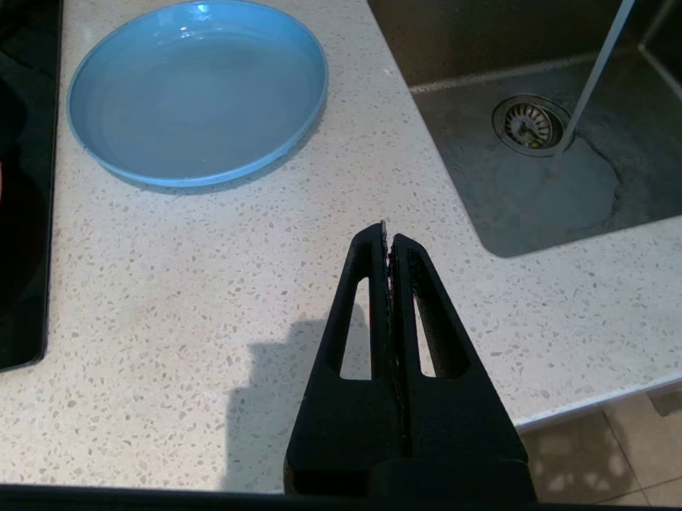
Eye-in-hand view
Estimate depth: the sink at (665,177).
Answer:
599 mm from the camera.
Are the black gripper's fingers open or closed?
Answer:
The gripper's fingers are closed, or very nearly so.
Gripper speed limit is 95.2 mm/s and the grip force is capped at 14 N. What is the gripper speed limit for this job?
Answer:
The gripper speed limit is 95.2 mm/s.
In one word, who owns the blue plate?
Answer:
Unknown
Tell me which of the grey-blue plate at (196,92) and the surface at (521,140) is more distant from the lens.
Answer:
Probably the surface at (521,140).
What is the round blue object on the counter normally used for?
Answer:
Holding or serving food.
